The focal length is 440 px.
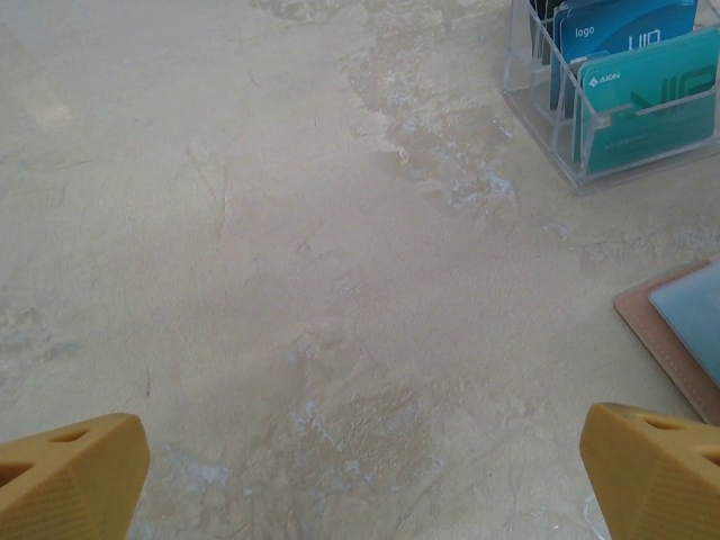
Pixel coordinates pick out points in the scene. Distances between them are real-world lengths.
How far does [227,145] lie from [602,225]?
0.238 m

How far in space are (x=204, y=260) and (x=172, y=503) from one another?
0.124m

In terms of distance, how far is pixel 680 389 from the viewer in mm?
202

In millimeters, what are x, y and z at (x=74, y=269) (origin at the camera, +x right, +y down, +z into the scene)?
(-163, 1, 253)

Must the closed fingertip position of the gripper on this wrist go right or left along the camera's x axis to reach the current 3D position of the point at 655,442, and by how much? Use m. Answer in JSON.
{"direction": "right", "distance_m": 0.049}

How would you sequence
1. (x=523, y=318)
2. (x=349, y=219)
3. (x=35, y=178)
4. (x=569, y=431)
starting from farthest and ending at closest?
1. (x=35, y=178)
2. (x=349, y=219)
3. (x=523, y=318)
4. (x=569, y=431)

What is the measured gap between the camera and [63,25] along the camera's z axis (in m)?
0.369

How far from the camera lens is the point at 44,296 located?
0.804 feet

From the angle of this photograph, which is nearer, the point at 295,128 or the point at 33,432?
the point at 33,432

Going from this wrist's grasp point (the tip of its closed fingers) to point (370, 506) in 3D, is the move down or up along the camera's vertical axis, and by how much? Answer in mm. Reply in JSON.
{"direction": "down", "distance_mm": 69}

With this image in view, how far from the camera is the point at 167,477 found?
7.77 inches

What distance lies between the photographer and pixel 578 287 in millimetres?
232

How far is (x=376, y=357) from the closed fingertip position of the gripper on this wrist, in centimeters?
12.6

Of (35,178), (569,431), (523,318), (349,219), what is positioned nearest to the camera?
(569,431)

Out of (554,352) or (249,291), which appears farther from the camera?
(249,291)

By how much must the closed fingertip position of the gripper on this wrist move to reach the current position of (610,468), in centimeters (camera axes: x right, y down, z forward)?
(4.9, 0.5, -0.9)

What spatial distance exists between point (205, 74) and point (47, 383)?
235 millimetres

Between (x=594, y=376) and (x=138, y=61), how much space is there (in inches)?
14.97

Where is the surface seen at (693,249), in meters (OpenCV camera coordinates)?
(0.186, -0.010, 0.239)

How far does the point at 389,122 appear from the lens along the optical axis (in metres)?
0.295

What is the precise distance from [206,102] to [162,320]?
16.7cm

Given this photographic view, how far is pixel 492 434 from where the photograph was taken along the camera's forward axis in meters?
0.199

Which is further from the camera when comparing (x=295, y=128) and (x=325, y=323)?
(x=295, y=128)

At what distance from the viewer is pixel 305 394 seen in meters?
0.212

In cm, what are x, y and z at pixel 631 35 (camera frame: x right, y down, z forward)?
(16.0, -13.4, 25.1)

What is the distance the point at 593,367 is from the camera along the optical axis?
0.694ft
